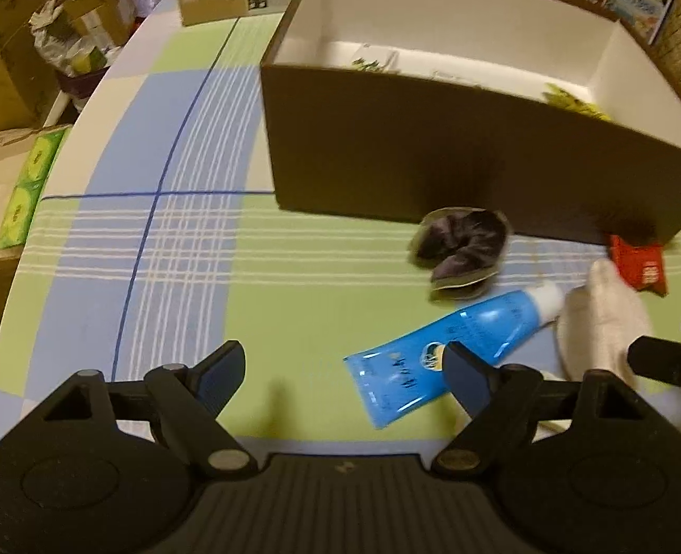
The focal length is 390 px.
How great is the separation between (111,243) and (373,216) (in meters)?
0.199

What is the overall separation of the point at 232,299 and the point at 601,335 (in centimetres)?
21.9

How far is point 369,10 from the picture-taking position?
0.345 meters

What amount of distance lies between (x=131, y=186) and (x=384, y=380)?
9.74 inches

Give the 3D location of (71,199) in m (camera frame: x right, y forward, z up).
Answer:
(-0.233, 0.277, 0.063)

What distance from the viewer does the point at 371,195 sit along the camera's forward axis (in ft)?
0.835

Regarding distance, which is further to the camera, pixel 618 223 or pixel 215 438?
pixel 618 223

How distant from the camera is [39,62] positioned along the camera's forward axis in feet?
2.348

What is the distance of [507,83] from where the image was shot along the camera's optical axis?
1.203 feet

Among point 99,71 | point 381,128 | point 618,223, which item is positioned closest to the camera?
point 381,128

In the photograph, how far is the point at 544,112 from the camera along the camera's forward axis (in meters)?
0.174

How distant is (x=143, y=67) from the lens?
0.363 m

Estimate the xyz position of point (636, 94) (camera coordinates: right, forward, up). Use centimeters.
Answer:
(30.8, 28.6, 18.3)

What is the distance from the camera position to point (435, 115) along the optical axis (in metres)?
0.188

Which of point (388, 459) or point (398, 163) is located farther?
point (398, 163)

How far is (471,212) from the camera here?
0.239m

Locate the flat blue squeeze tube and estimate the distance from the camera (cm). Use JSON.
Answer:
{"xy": [479, 327], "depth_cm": 22.4}

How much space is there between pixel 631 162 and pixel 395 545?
0.252m
